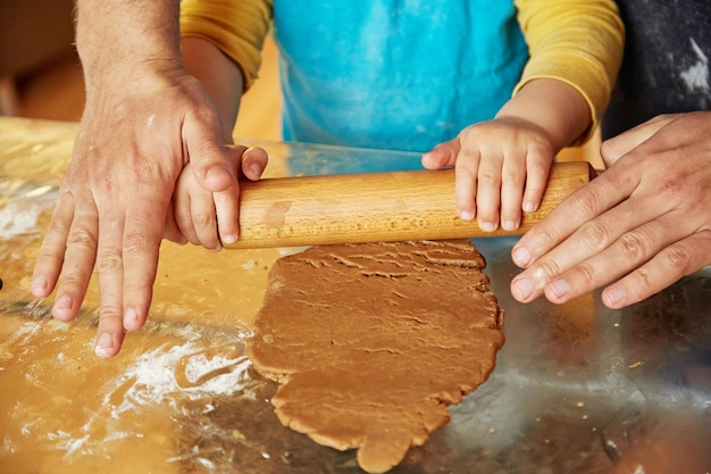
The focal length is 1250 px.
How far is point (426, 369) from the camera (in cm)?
72.3
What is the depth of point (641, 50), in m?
0.983
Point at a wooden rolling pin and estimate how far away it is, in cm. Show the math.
Position in the image: (375, 207)
Endpoints: (242, 217), (593, 173)
Size in pixels = sqrt((593 - 242)**2 + (217 - 173)**2) = 354 px
True size ~ 22.5 cm
Depth = focal length * true size / size in pixels = 1250 * 22.5 / 354 = 79.4 cm
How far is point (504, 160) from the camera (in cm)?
79.3
